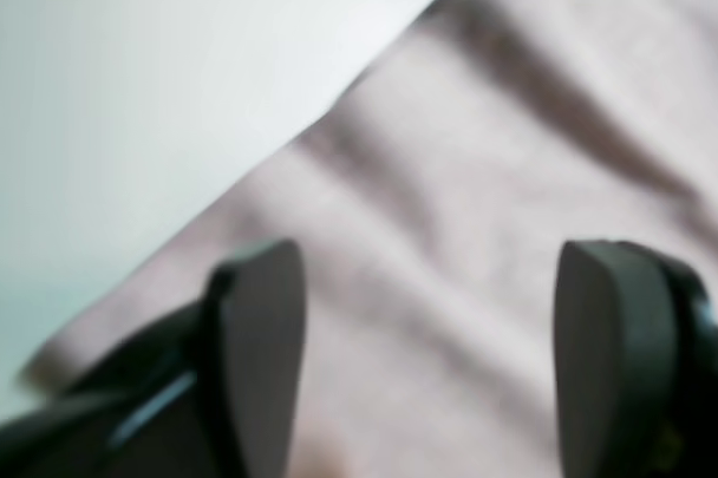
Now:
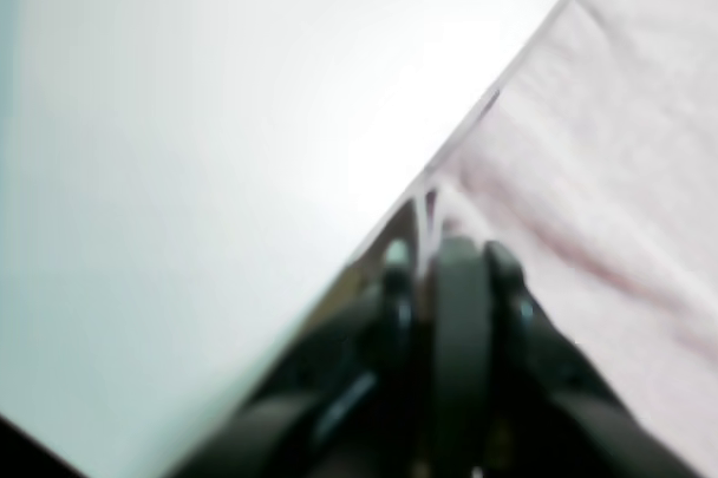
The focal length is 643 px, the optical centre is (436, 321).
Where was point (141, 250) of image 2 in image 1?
[45, 177]
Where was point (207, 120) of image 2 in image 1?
[135, 29]
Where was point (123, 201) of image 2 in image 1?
[26, 116]
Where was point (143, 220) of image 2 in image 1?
[50, 140]
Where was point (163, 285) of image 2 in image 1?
[71, 219]
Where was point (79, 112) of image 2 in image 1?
out of view
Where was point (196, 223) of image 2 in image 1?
[115, 150]
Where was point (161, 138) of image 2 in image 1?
[77, 45]
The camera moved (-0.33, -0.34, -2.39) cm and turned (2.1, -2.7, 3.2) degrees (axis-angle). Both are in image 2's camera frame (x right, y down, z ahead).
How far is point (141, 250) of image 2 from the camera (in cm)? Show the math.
Same point in image 1: (45, 177)
Lens distortion: small
With the camera's turn undone = (45, 177) rotated by (-2.1, 2.7, -3.2) degrees = (81, 225)
Disparity in x = 81 - 141 = -60 px
Pixels from centre = 81 - 436 = -355 px
Depth = (focal length × move right - pixels from centre × move ahead) / disparity = (643 × (-0.33) - (-355) × (-2.39)) / (-60) = (-212.19 - 848.45) / (-60) = -1060.64 / (-60) = 17.7 cm
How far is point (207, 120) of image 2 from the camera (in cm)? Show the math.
Same point in image 1: (135, 29)
Lens distortion: small
With the camera's turn undone = (135, 29) rotated by (-2.1, 2.7, -3.2) degrees = (161, 78)
Disparity in x = 161 - 207 = -46 px
Pixels from centre = 161 - 436 = -275 px
Depth = (focal length × move right - pixels from centre × move ahead) / disparity = (643 × (-0.33) - (-275) × (-2.39)) / (-46) = (-212.19 - 657.25) / (-46) = -869.44 / (-46) = 18.9 cm
